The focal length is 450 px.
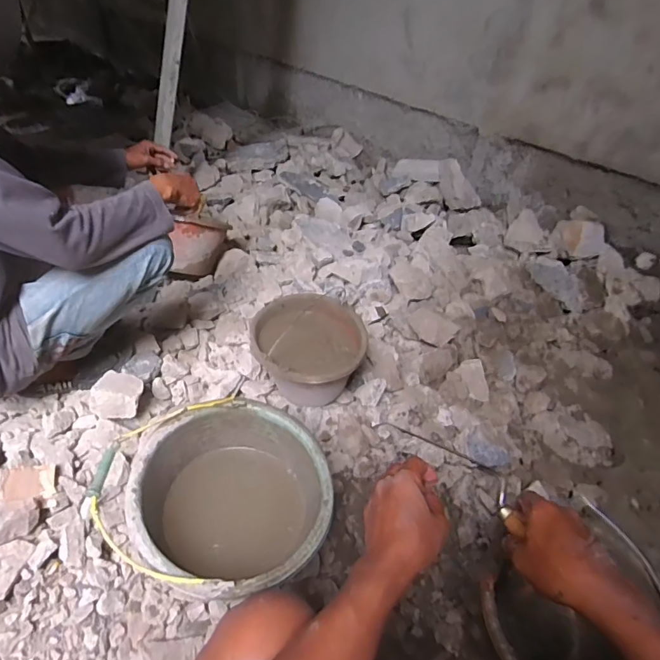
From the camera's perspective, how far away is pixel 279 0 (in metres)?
2.258

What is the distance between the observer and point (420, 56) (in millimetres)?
1951

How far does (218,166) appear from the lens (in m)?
1.958

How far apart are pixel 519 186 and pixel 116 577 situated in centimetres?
198.6

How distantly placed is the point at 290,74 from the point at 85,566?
98.54 inches

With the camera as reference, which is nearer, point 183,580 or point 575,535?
point 575,535

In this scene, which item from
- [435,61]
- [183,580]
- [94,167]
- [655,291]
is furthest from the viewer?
[435,61]

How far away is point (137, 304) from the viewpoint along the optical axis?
124.8 centimetres

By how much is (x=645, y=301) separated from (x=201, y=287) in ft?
4.671

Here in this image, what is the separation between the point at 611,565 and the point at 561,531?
50 millimetres

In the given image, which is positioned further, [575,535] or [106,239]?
[106,239]

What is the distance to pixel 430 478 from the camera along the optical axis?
21.65 inches

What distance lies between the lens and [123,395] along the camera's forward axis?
2.787 ft

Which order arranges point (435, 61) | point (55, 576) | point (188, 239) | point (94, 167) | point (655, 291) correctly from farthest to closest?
point (435, 61), point (655, 291), point (188, 239), point (94, 167), point (55, 576)

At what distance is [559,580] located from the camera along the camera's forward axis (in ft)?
1.385

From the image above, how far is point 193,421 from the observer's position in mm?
697

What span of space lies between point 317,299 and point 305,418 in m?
0.264

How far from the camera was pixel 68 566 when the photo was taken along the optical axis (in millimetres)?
706

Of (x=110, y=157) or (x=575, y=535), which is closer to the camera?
(x=575, y=535)

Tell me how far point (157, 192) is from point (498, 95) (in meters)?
1.547

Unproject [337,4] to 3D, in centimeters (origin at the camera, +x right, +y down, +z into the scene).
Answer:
(2.5, -147.7, 209.4)

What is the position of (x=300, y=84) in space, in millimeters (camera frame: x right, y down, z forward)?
(-167, -1307, 2440)

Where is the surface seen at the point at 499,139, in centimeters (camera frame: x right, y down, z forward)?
(69.4, -78.4, 192.4)
